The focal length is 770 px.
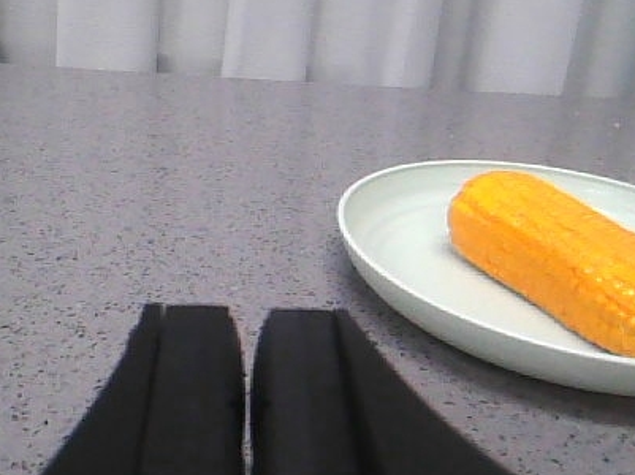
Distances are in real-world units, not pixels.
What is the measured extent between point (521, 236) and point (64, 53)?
0.492m

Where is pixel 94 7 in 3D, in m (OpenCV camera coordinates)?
(-0.198, -0.205, 0.667)

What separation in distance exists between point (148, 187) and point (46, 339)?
0.163 meters

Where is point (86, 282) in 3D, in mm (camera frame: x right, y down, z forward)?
(-99, 19, 327)

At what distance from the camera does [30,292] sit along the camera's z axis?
0.315 metres

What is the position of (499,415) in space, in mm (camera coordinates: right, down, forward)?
(62, 60, 278)

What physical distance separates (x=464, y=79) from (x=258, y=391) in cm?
69.3

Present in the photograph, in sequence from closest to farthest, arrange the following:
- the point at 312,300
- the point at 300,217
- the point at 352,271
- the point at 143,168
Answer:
the point at 312,300, the point at 352,271, the point at 300,217, the point at 143,168

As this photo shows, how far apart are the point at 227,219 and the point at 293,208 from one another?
4.3cm

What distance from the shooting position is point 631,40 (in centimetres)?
73.7

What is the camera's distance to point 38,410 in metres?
0.248

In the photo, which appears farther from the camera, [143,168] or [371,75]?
[371,75]

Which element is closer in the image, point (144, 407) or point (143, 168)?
point (144, 407)

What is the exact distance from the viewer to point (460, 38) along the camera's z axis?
0.741 m

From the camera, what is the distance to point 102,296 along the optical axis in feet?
1.042

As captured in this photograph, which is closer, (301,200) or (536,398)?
(536,398)

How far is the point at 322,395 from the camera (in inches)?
3.78

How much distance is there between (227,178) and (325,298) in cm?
14.7

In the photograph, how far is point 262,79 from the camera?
702 mm

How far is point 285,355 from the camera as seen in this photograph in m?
0.103

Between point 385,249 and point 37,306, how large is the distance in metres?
0.165

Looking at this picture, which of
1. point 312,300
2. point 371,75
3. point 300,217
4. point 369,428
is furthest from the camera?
point 371,75

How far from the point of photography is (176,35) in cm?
70.8
